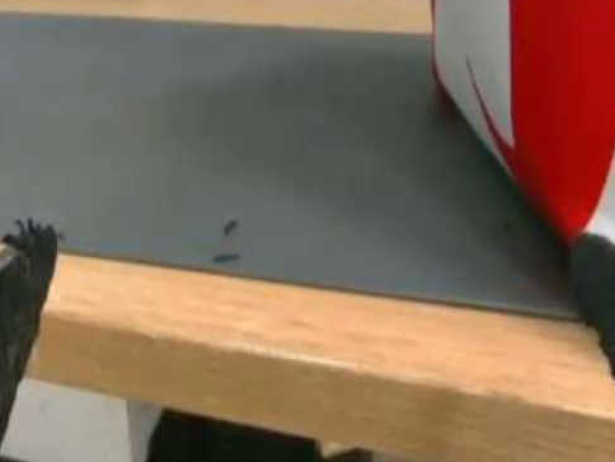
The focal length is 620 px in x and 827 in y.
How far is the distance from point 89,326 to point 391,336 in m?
0.109

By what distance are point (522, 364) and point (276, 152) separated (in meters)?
0.179

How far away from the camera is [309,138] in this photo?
36.8 centimetres

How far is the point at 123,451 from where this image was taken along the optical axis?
119.1 cm

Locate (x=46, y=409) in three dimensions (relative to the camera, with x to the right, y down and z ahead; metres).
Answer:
(-0.533, 0.273, 1.218)

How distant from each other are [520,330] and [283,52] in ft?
1.166

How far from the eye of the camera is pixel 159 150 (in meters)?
0.345

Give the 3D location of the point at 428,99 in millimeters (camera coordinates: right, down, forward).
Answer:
(83, -67, 434)

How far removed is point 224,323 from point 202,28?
1.431 feet

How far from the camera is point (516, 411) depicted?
0.637ft

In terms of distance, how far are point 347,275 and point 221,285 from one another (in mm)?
49

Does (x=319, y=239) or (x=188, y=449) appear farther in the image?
(x=188, y=449)

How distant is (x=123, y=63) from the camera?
494 mm

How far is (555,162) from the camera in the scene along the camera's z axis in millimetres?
230

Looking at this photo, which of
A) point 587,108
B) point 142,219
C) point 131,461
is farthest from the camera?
point 131,461

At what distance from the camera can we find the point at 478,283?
24.2 cm

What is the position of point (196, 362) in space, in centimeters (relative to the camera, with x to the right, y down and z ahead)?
(-3.9, 3.5, 21.5)

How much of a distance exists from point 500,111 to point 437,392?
0.355 ft

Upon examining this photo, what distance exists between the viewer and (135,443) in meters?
1.206

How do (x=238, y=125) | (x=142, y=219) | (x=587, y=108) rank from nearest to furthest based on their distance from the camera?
(x=587, y=108)
(x=142, y=219)
(x=238, y=125)

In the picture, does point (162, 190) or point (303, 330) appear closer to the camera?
point (303, 330)

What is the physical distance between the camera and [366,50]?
0.545 m
